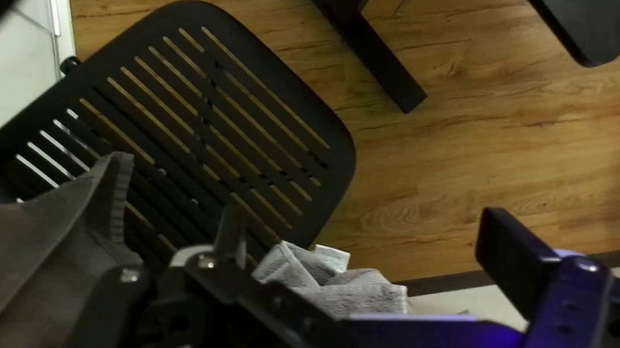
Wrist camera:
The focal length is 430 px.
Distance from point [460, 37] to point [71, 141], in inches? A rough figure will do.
40 inches
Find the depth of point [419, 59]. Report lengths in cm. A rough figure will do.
120 centimeters
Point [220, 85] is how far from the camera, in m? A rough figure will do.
0.66 meters
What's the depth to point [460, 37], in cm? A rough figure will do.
121 centimeters
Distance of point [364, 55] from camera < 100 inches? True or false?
true
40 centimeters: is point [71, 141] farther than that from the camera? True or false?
true
